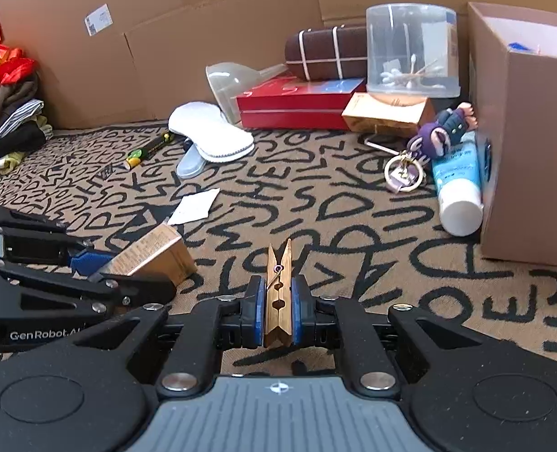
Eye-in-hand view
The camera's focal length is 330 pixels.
Prompt: Compare pixel [140, 51] with pixel [15, 233]: which one is closer to the camera?
Options: pixel [15, 233] | pixel [140, 51]
Response: pixel [15, 233]

Prompt: Which sits in front relative to the camera, pixel [356, 169] or pixel [205, 94]?
Options: pixel [205, 94] | pixel [356, 169]
Response: pixel [356, 169]

Prompt: Which one is farther, camera-wise: pixel [32, 252] or pixel [431, 84]?
Options: pixel [431, 84] | pixel [32, 252]
Response: pixel [431, 84]

Prompt: How much distance separates the camera from pixel [50, 167]?
Options: 12.8 centimeters | 50.9 centimeters | 20.3 centimeters | 32.2 centimeters
Response: 50.9 centimeters

